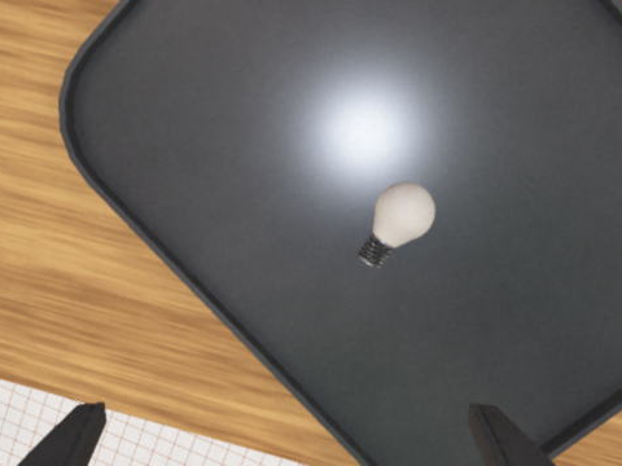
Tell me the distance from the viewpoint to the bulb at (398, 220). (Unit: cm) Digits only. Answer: 23.5
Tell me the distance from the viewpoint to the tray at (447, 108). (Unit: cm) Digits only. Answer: 24.9
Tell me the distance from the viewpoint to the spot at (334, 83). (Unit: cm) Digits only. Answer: 25.0
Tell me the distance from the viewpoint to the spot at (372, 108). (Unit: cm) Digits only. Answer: 25.1
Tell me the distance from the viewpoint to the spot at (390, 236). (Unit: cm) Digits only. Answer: 24.0
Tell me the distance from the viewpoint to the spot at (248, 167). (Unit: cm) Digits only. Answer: 26.0
